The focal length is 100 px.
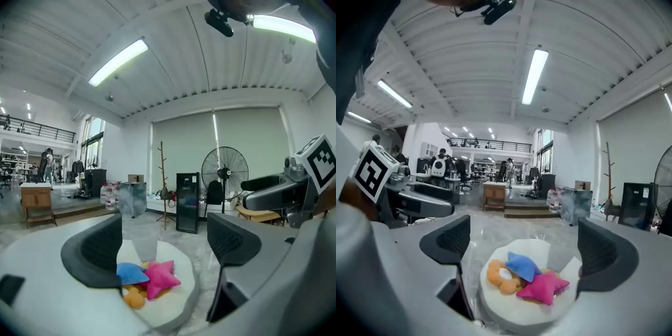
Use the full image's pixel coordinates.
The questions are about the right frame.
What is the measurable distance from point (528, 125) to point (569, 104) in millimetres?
1338

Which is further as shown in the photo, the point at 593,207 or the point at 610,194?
the point at 593,207

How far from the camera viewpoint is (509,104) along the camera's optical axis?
2.40m

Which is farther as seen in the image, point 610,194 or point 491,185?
point 491,185

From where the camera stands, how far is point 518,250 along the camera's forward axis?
85.9cm

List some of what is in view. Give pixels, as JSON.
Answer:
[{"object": "pink star", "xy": [543, 287]}]

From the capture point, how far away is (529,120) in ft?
9.35

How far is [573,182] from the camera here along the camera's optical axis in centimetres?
247.3

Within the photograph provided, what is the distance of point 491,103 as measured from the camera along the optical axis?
2.46 metres

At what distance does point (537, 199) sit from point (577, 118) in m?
2.83

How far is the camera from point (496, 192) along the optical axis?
255.8 centimetres

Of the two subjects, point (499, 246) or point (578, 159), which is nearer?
point (499, 246)

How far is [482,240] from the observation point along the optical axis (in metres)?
1.37

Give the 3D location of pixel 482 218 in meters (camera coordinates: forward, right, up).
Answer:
(2.110, -0.506, -1.137)

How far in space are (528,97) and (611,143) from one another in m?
2.04

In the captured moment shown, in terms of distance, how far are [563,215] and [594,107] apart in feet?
9.10

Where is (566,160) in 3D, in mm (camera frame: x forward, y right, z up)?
(2951, 2128, 242)

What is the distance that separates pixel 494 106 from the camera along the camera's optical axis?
2.57 meters
